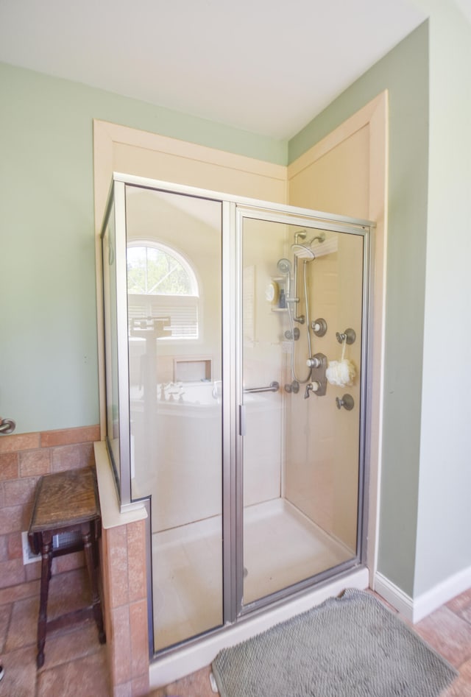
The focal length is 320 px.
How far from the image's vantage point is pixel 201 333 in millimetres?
2023

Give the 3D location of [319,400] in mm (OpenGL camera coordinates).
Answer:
(553, -338, -2109)

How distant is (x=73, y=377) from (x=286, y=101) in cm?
199

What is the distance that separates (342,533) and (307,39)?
257cm

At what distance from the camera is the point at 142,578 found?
115cm

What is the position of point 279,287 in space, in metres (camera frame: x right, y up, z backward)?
(0.28, 0.40, -2.08)

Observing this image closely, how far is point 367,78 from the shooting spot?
165cm

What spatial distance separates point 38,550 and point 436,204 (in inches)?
89.5

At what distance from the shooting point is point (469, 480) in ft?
5.59

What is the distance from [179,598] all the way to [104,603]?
342mm

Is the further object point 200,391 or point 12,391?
point 200,391

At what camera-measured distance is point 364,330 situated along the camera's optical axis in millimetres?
1680

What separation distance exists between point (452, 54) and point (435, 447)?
5.85 ft

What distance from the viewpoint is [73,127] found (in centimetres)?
169

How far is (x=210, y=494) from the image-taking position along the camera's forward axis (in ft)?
6.17

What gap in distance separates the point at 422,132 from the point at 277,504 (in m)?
2.30

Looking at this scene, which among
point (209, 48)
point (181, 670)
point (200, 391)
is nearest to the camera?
point (181, 670)

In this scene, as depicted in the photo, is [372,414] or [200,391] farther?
[200,391]

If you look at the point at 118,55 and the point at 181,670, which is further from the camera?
the point at 118,55

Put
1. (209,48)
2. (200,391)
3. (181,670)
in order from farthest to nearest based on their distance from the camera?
(200,391) > (209,48) > (181,670)

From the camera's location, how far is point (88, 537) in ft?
4.64

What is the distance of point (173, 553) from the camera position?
1.80 m

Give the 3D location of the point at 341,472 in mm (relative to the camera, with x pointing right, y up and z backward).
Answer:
(634, -742, -1929)
